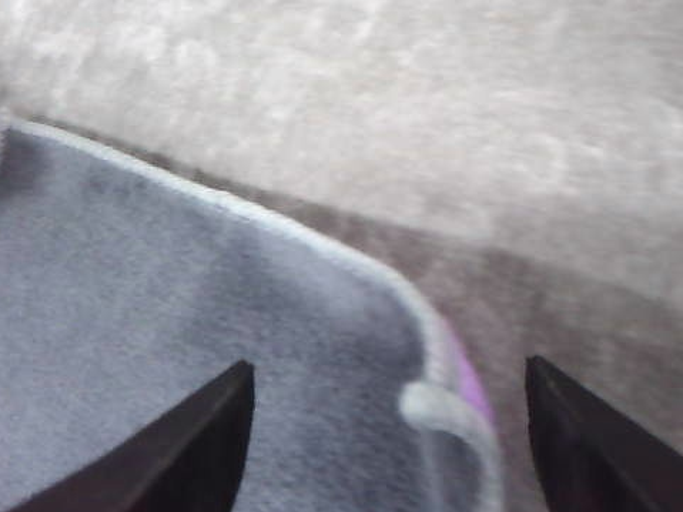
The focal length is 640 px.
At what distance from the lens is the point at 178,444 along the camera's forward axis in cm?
9.4

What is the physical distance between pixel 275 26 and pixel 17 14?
158 millimetres

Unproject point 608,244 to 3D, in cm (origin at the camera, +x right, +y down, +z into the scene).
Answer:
(5.4, -0.2, 12.8)

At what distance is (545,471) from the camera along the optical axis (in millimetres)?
111

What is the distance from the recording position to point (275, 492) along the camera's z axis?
163 mm

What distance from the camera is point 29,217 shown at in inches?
9.79

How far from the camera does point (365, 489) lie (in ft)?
0.488

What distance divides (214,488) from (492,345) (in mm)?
64

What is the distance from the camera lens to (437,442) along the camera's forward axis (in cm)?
14.0

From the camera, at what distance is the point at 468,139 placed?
151 millimetres

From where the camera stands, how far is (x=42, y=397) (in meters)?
0.222

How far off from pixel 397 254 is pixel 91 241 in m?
0.119

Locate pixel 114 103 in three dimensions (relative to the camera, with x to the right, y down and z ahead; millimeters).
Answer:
(-81, -55, 235)

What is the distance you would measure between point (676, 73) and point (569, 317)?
54 mm

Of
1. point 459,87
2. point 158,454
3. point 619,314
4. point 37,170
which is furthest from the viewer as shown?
point 37,170

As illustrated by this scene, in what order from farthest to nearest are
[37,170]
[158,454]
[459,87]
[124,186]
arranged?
[37,170] → [124,186] → [459,87] → [158,454]

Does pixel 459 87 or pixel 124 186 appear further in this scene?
pixel 124 186

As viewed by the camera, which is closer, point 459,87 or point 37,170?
point 459,87

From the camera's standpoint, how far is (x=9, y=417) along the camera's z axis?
0.230 meters

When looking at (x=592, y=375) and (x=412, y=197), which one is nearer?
(x=592, y=375)

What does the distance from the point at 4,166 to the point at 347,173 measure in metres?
0.165

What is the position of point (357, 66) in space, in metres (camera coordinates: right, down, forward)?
(0.004, -0.052, 0.175)

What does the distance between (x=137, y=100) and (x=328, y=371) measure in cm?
12.6
